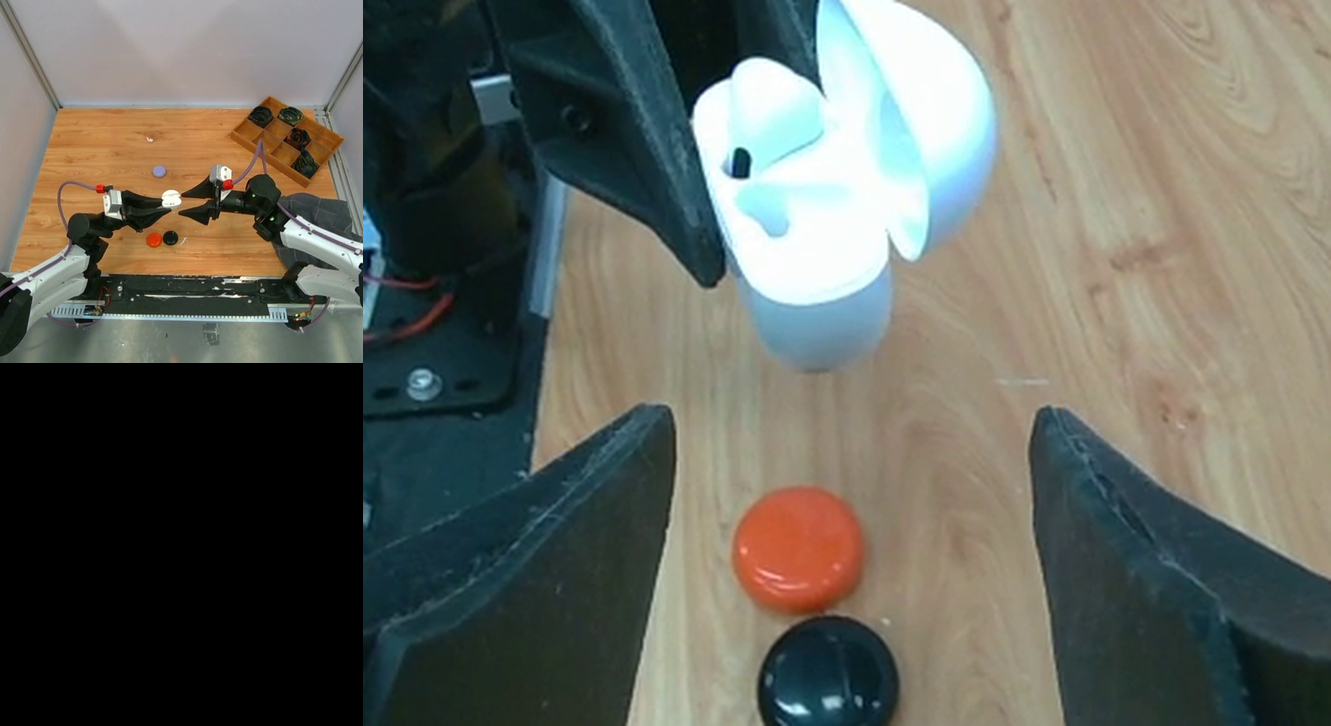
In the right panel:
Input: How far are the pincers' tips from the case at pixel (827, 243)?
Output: 32mm.
